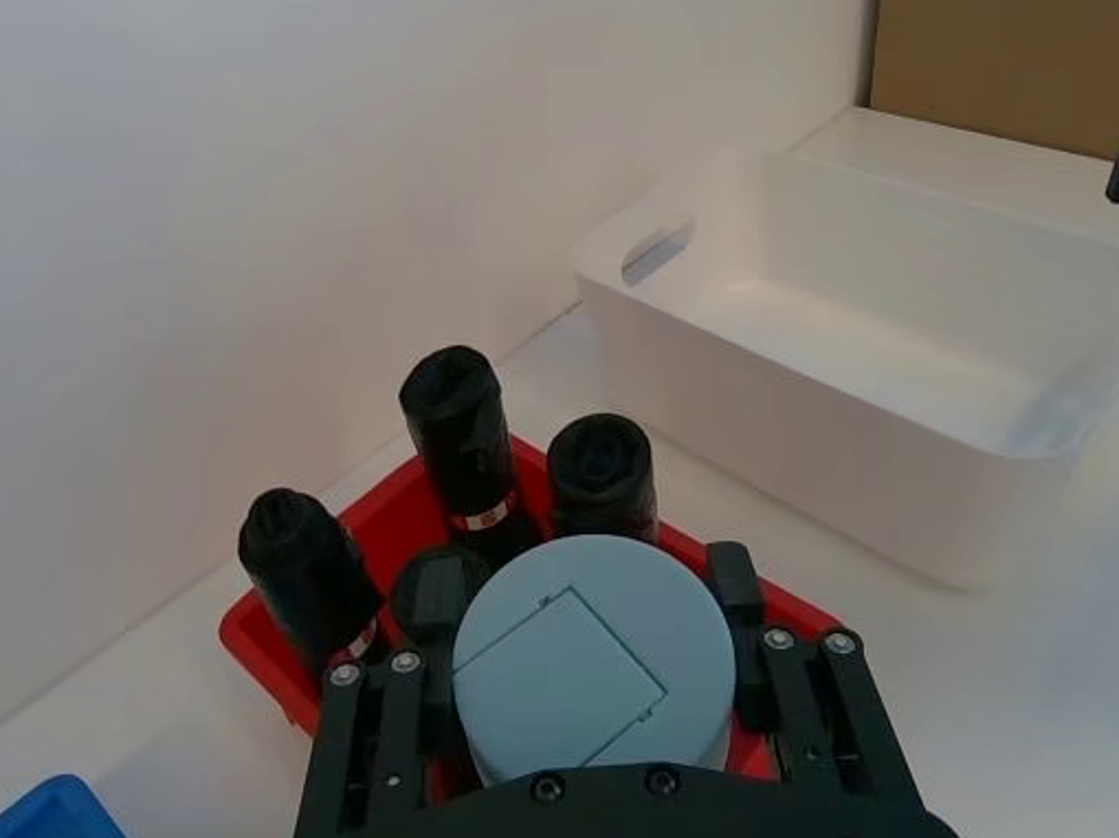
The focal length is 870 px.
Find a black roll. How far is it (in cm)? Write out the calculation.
Pixel: (599, 456)
Edge pixels: (550, 478), (651, 478)
Size in pixels = 651 - 550 = 101 px
Real size ~ 3.8 cm
Distance = focal length * real size / size in pixels = 870 * 3.8 / 101 = 32.7 cm
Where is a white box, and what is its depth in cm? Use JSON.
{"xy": [902, 357], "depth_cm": 58.7}
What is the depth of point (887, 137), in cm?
82.9
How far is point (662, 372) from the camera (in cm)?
51.0
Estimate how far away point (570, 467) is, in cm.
33.1
